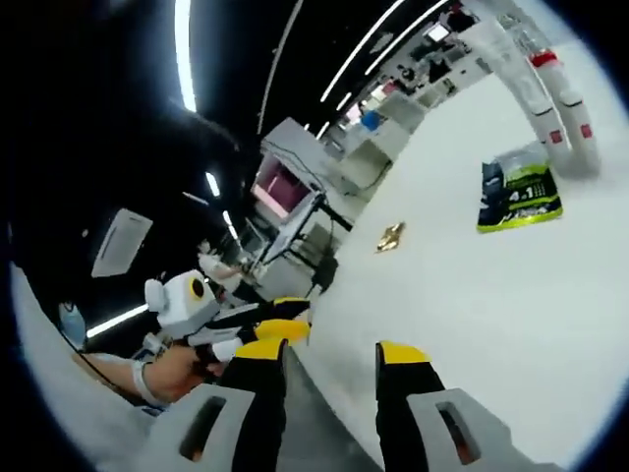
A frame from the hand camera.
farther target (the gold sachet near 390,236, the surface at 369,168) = the surface at 369,168
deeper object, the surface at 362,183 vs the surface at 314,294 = the surface at 362,183
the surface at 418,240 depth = 30.2 centimetres
